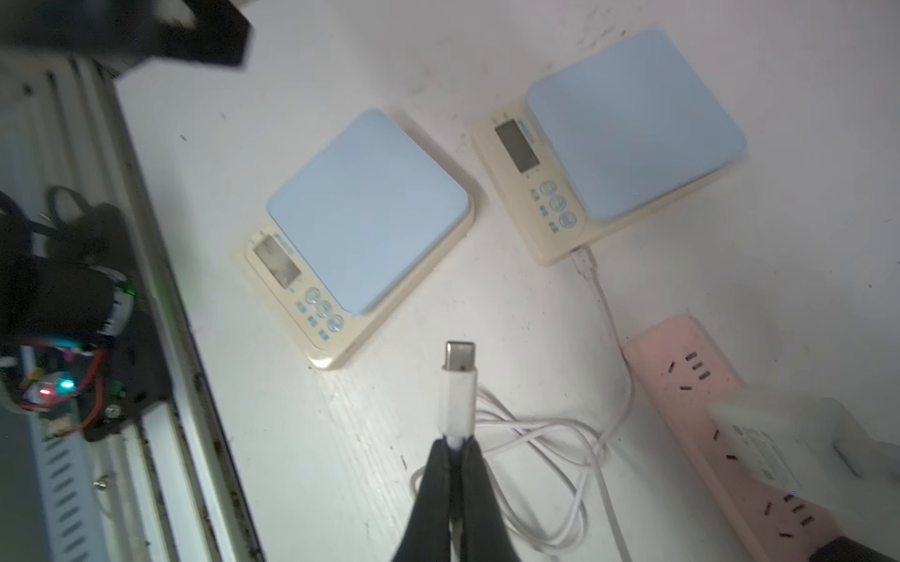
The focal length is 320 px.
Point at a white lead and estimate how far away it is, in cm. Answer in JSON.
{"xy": [630, 382], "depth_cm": 22.6}
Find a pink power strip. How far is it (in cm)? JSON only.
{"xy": [681, 370], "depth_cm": 20.3}
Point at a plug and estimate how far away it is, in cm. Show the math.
Location: (457, 389)
Endpoints: (439, 394), (476, 396)
Span in the image = sqrt((476 - 439)^2 + (396 - 394)^2) = 37 px
Physical span ≈ 1.1 cm
Distance = focal length * physical span / span in the image = 320 * 1.1 / 37 = 9.5 cm
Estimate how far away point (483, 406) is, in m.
0.23
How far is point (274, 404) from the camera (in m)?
0.25
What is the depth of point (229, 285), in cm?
28.0
